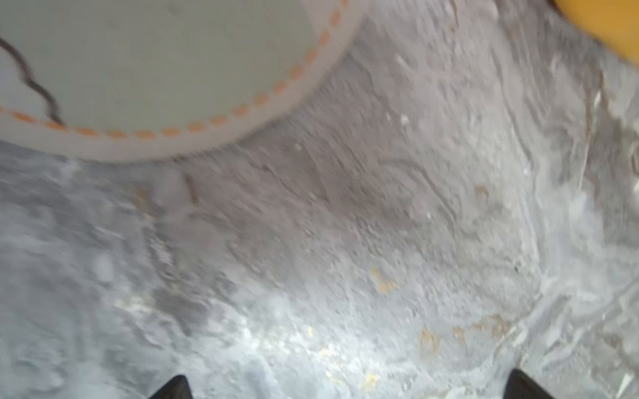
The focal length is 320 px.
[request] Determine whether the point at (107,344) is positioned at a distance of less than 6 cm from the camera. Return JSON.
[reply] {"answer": false}
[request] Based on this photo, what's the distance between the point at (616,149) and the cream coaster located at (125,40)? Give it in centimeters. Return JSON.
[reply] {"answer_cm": 22.6}
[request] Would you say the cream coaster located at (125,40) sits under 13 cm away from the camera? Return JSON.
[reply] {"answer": true}
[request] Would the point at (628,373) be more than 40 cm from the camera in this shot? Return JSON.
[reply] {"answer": false}
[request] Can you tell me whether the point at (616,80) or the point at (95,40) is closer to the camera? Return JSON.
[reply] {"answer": "point at (95,40)"}
